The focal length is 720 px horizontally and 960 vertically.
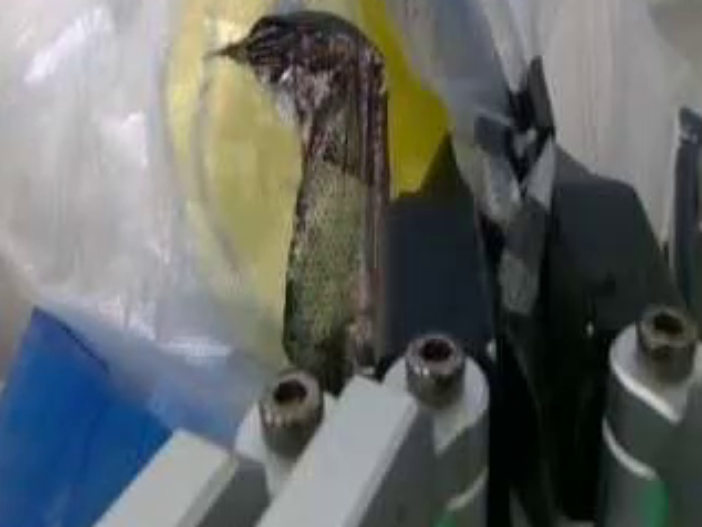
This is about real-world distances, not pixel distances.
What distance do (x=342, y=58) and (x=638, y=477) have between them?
0.064 m

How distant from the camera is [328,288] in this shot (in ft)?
0.386

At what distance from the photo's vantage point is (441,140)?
11.6 cm

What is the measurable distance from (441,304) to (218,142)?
0.163 ft

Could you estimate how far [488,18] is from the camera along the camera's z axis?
0.385 feet

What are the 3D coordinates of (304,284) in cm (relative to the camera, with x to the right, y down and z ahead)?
(-0.7, 0.2, 11.9)

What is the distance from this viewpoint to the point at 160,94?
0.131m

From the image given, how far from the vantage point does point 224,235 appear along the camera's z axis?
12.5cm

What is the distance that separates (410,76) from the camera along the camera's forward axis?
0.386 feet

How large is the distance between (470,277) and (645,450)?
0.089ft

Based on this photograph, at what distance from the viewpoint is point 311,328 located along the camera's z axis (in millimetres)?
119

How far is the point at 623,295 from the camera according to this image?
9.4cm

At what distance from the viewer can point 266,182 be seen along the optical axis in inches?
4.74

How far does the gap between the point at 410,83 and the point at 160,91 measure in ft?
0.150

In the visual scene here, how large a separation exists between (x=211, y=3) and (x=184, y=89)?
0.012 metres

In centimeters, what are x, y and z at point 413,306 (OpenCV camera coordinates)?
(0.8, 0.4, 9.4)

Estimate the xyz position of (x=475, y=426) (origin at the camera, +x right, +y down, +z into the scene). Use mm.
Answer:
(14, 14, 84)
